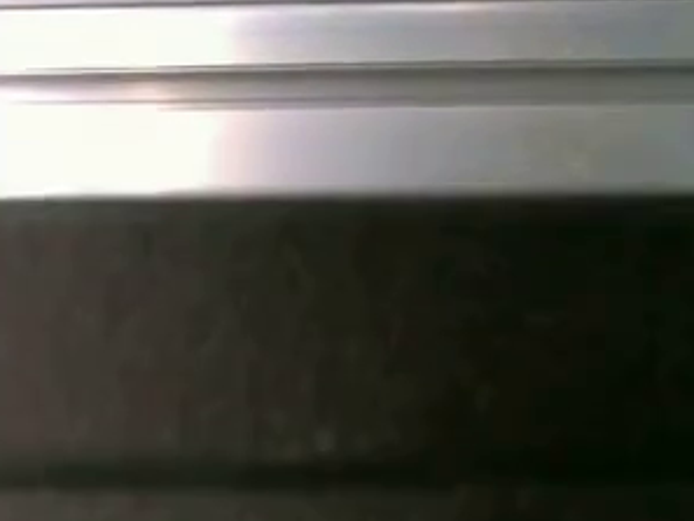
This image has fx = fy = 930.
1. From where this photo was taken, how far away is the spot at pixel (550, 5), in centimeters?
About 20.5 cm
2. What's the distance between the spot at pixel (92, 57) and the spot at pixel (15, 78), in centimeters?
About 1.9 cm
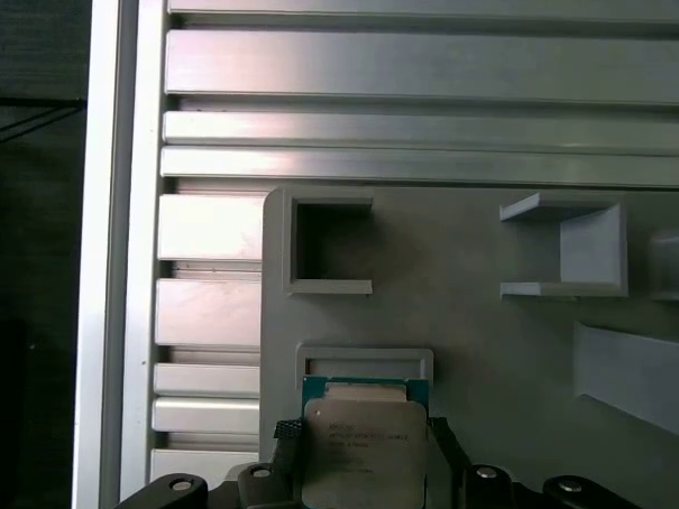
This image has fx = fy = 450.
3. From where this photo was taken, how far away is the spot at pixel (498, 456), in centimeters?
About 19.6 cm
4. What's the distance between the spot at pixel (486, 286) and the spot at pixel (543, 301), in centimeters?
About 2.7 cm
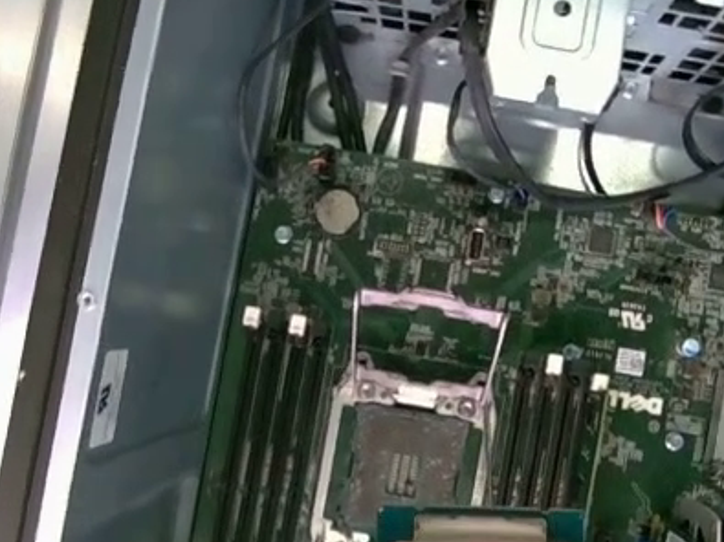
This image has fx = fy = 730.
5. From where this photo was taken, how far away is the spot at pixel (405, 108), in centimeters?
About 36.1 cm
6. What's the distance between the spot at pixel (50, 257) and the spot at pixel (147, 268), in centimeters?
About 5.2 cm
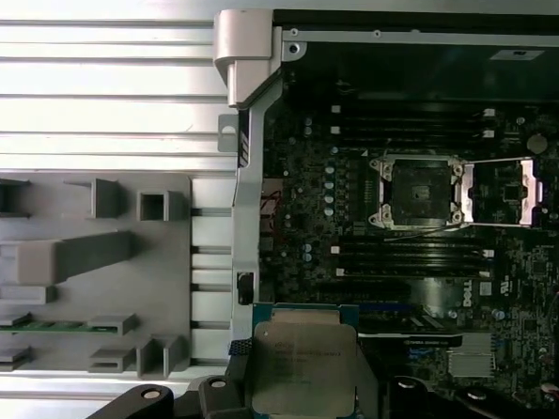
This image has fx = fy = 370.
7. From where this photo was taken, how far away is the spot at pixel (7, 398), in centimeters?
About 39.6 cm
8. What's the distance between the spot at pixel (25, 306) and the spot at pixel (167, 6), in centimeters?
About 35.2 cm
